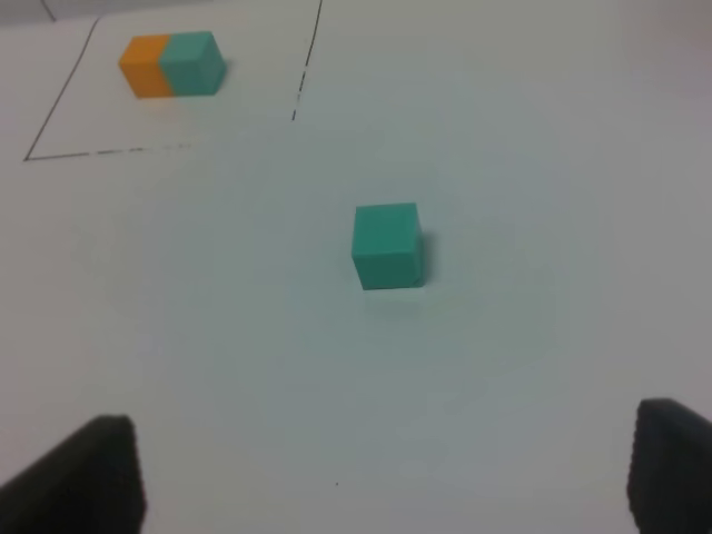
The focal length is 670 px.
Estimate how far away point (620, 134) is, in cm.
48.6
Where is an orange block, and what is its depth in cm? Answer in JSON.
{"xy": [139, 66], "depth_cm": 59.2}
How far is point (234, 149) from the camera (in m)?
0.553
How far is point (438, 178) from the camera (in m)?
0.490
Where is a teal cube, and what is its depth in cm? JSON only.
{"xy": [386, 245], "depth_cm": 40.7}
